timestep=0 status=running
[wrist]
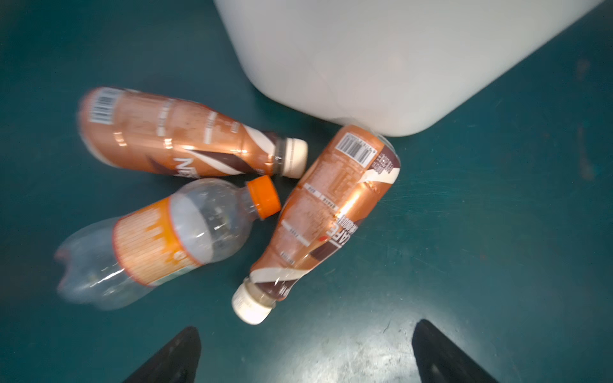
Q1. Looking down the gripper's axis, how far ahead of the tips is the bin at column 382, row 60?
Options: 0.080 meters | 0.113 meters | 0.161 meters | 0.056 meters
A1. 0.080 meters

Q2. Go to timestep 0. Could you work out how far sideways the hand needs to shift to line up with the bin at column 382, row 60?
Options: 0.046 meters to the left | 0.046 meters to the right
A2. 0.046 meters to the right

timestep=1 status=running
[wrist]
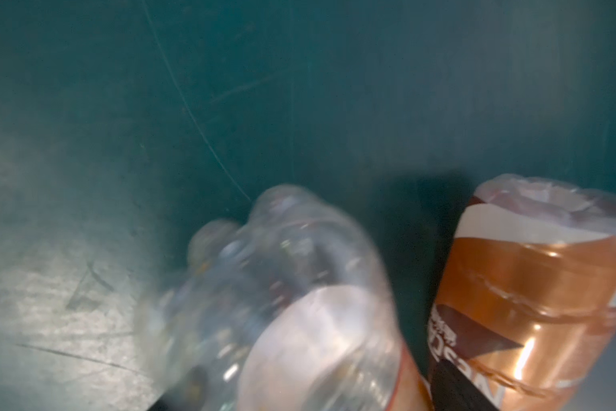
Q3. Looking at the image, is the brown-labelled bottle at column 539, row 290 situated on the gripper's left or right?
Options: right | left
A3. right

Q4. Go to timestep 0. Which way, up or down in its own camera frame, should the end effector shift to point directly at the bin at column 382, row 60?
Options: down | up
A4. up

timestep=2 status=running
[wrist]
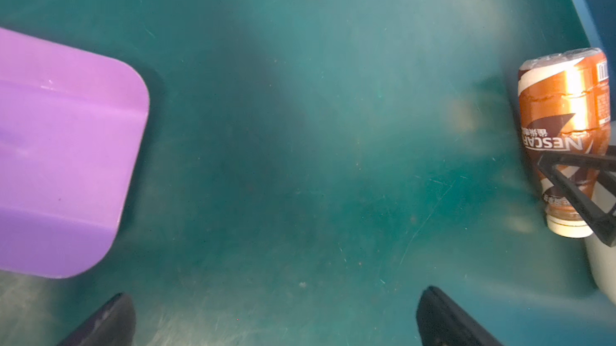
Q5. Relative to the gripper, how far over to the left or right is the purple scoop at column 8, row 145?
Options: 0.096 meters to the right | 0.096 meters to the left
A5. 0.096 meters to the left

